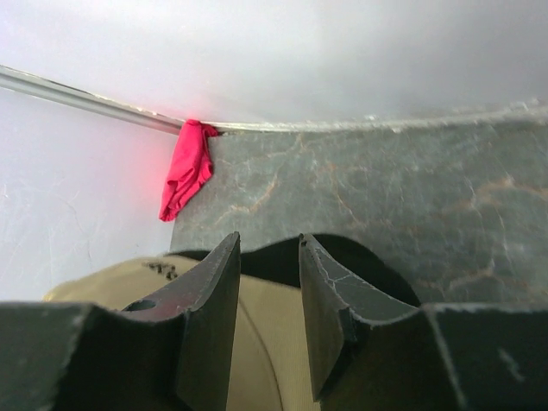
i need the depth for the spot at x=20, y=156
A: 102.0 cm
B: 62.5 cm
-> B: 62.5 cm
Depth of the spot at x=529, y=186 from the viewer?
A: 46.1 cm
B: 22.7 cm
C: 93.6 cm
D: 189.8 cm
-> B: 22.7 cm
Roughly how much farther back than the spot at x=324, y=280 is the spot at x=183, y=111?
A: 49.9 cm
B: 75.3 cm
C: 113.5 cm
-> A: 49.9 cm
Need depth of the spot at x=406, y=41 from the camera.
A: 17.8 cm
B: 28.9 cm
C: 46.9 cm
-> A: 17.8 cm
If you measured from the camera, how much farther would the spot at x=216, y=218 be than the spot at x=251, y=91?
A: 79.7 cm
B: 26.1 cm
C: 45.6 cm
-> B: 26.1 cm
